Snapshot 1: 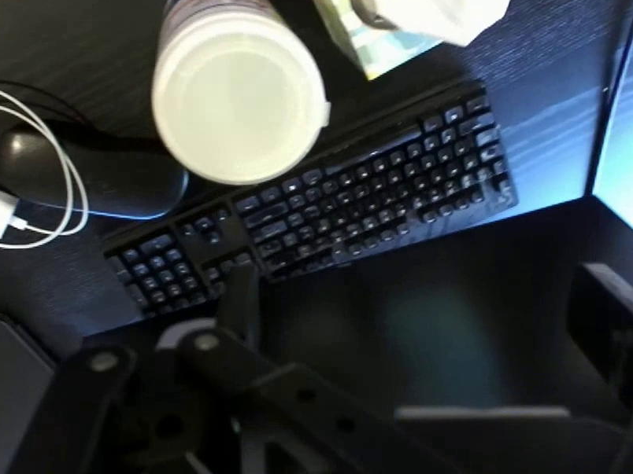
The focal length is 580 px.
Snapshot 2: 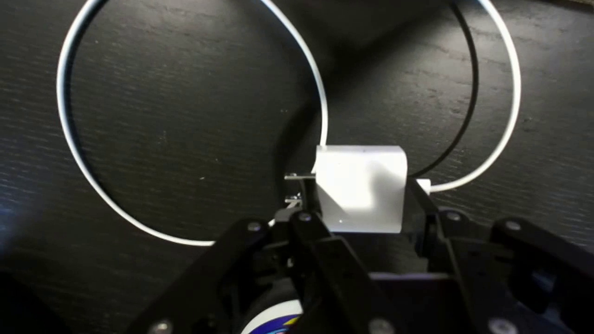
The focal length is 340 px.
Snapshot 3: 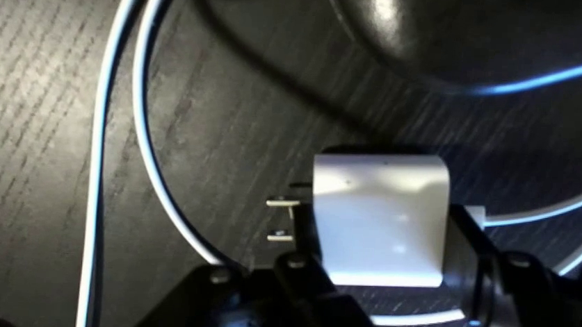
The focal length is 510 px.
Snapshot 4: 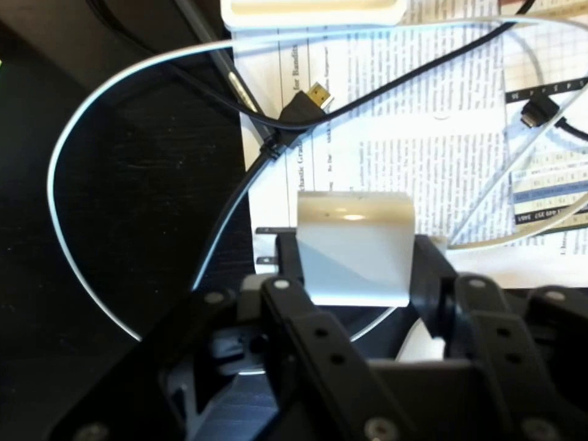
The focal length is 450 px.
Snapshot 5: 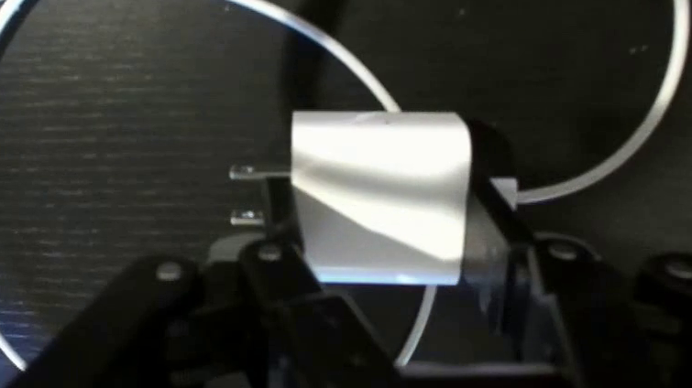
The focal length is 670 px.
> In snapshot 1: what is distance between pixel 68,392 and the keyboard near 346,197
About 0.504 metres.
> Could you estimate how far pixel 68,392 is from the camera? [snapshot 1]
About 0.098 metres.
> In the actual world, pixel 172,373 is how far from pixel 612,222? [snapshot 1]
About 0.533 metres.
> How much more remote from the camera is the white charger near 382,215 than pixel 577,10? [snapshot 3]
About 0.023 metres.
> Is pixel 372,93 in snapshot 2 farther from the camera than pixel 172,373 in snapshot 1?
Yes.
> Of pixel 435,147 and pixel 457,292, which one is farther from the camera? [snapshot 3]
Pixel 435,147.
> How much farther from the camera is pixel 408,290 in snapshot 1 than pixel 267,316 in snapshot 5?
0.448 metres.
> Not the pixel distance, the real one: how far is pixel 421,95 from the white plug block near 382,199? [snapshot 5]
About 0.045 metres.
